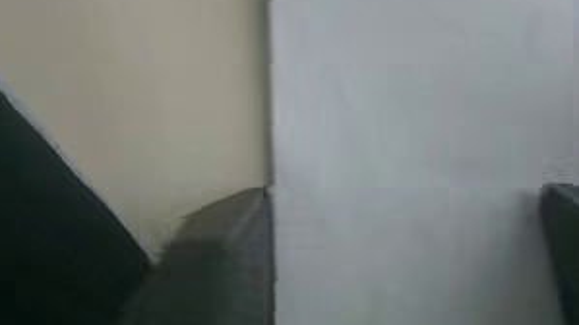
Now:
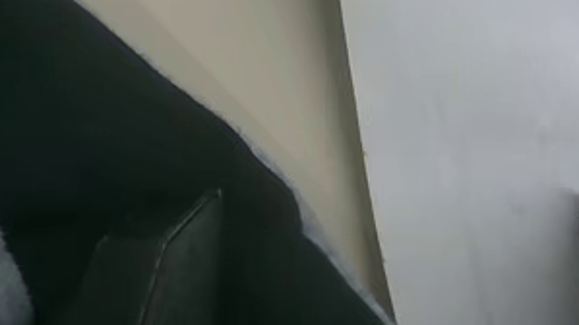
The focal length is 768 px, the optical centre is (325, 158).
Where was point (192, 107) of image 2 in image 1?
out of view
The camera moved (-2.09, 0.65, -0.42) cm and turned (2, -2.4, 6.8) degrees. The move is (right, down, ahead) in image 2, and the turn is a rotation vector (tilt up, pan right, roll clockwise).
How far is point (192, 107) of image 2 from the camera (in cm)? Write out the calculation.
In image 1: out of view, so can't triangulate
Depth by eye ≈ 10.3 cm
